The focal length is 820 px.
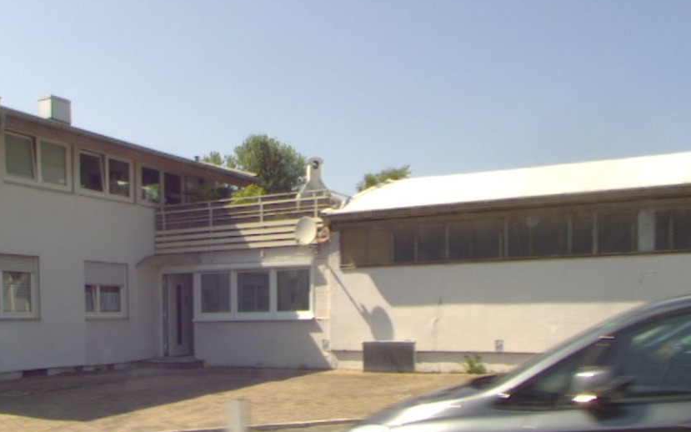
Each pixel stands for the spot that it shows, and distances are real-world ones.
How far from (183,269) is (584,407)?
17.8 metres

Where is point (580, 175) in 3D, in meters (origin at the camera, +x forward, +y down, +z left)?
(19.42, -0.79, -5.09)

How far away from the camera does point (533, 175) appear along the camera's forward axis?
20.4 meters

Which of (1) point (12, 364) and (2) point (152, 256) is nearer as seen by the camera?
(1) point (12, 364)

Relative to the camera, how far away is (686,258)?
1663 centimetres

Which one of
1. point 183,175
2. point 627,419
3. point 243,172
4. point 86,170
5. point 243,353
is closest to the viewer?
point 627,419

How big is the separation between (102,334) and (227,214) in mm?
4327

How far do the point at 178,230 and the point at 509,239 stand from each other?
8.38 meters

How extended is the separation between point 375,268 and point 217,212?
4.51 metres

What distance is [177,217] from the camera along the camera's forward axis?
2134cm

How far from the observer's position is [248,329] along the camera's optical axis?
20.3 metres

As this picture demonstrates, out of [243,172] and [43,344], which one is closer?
[43,344]

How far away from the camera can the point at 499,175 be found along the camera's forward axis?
21.3 meters

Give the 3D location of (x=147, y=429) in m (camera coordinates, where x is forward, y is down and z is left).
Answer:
(10.06, 2.60, 2.53)

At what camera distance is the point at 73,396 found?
13.4 metres

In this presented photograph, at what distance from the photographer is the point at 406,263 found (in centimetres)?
1875

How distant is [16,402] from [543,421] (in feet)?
34.8

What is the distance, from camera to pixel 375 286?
19017 millimetres

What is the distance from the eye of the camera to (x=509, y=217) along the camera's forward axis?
59.2ft

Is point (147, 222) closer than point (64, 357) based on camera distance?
No

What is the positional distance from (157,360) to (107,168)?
16.7ft

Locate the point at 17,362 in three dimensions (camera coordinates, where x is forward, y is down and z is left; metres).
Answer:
(16.51, 2.93, 7.00)

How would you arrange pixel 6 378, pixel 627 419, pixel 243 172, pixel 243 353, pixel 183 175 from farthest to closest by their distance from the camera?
pixel 243 172, pixel 183 175, pixel 243 353, pixel 6 378, pixel 627 419
